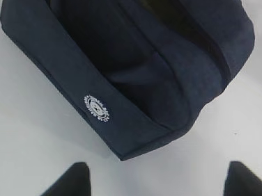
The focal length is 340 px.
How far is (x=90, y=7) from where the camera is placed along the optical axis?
10.99 inches

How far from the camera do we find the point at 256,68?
51.4cm

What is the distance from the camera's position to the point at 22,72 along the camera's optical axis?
40.8cm

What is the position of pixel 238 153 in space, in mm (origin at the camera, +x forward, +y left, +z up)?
(472, -150, -77)

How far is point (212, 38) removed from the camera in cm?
28.7

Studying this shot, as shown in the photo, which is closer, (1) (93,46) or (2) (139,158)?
(1) (93,46)

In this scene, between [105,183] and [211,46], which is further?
[105,183]

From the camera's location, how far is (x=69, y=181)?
10.2cm

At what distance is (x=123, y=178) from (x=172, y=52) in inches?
8.48

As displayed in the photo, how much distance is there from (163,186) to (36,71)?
209mm

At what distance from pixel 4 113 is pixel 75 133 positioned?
8.1 cm

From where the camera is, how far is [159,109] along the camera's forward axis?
0.937ft

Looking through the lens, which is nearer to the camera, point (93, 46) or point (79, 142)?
point (93, 46)

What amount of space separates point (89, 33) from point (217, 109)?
0.805ft

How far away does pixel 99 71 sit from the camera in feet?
1.005

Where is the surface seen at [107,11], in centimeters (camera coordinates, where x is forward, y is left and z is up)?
(26.3, 1.8, 6.6)

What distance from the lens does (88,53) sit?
12.67 inches

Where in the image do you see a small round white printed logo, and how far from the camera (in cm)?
[96, 109], 35.5 cm
